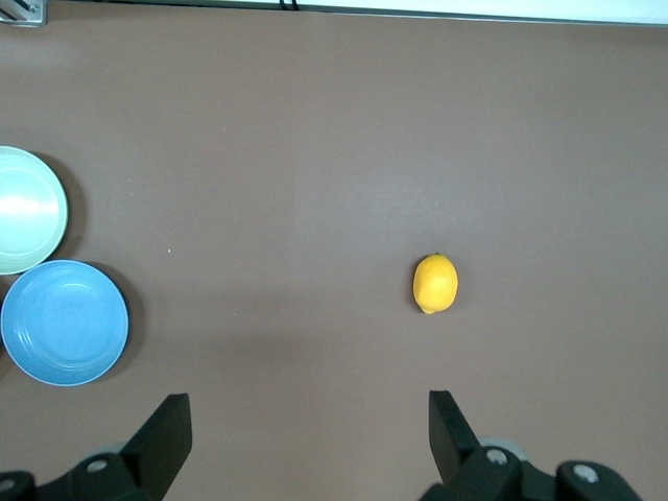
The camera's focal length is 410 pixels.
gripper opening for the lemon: 6.3 cm.
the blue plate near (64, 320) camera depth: 64.2 cm.
